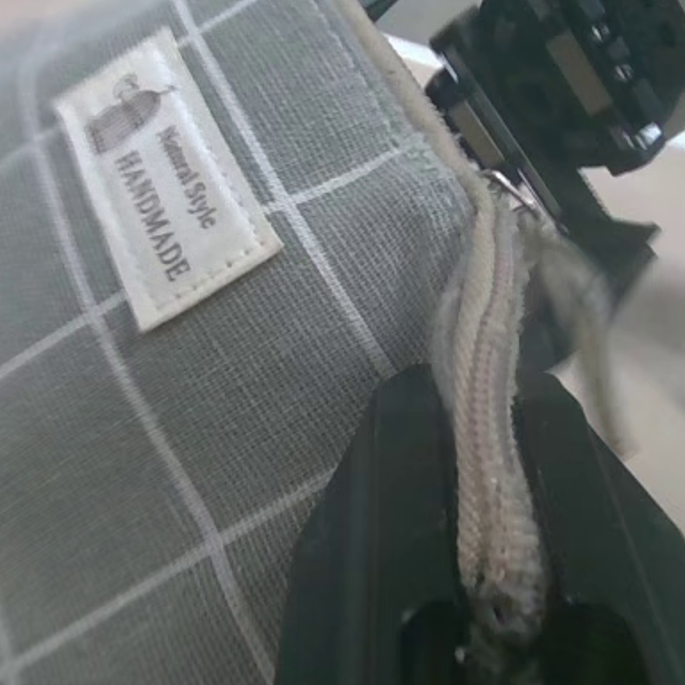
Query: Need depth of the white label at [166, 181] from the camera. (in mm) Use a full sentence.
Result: In this image, the depth of the white label at [166, 181] is roughly 114 millimetres.
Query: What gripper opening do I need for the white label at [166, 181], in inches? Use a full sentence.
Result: The real-world width of the white label at [166, 181] is close to 1.0 inches.
